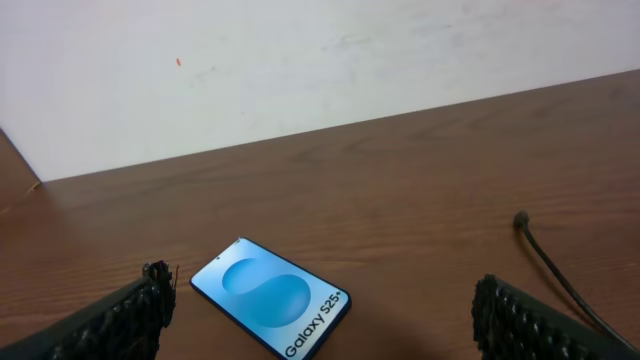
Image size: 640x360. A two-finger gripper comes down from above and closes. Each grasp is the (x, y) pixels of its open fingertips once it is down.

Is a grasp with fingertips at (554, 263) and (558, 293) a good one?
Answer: No

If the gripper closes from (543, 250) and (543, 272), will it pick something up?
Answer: No

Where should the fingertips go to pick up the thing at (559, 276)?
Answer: [[527, 262], [560, 260]]

